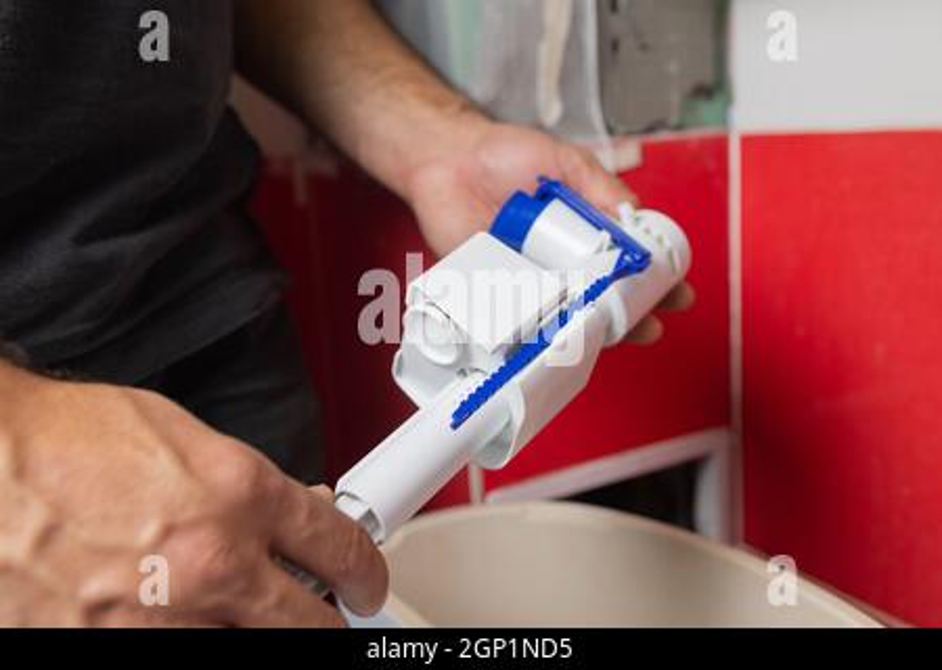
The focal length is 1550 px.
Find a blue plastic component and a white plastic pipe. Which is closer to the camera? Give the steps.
Blue plastic component: at (516, 237), depth ≈ 80.6 cm
White plastic pipe: at (417, 461), depth ≈ 70.6 cm
Comparison: 70.6 < 80.6
Closer: white plastic pipe
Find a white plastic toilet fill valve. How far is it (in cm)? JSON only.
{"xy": [509, 342], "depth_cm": 74.2}
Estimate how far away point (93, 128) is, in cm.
76.7
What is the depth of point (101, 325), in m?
0.793
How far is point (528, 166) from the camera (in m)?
0.881
